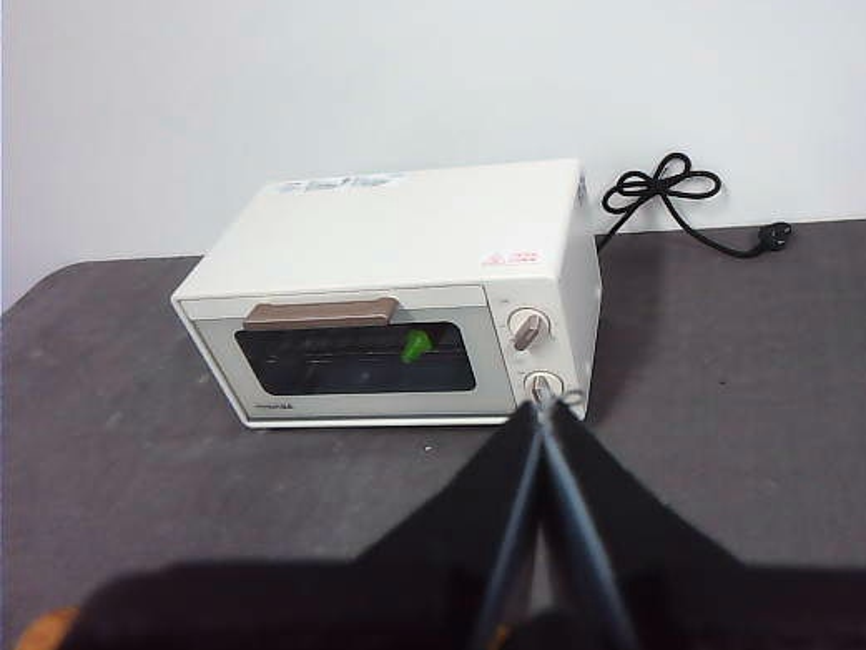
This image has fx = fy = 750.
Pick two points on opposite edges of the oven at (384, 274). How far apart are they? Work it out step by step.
True size: about 26.4 cm
Endpoints: (377, 173), (396, 424)
Size in the image = sqrt((396 - 377)^2 + (424 - 173)^2) = 252 px
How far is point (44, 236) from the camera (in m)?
1.168
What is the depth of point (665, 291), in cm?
91.0
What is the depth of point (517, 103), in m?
0.942
